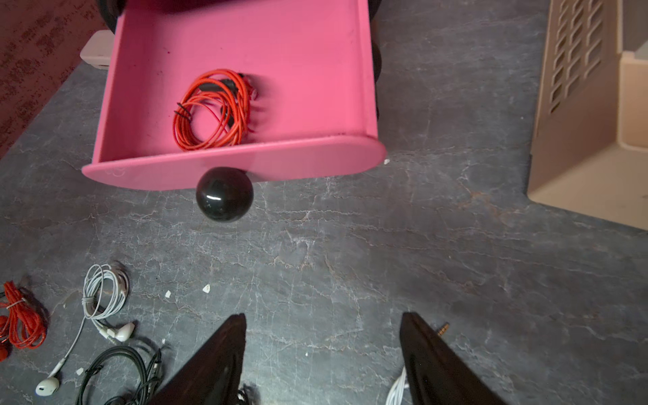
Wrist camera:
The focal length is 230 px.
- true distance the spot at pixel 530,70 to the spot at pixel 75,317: 603 mm
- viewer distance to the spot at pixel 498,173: 233 mm
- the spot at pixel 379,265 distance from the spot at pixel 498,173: 151 mm
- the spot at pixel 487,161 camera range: 239 mm
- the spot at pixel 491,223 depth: 218 mm
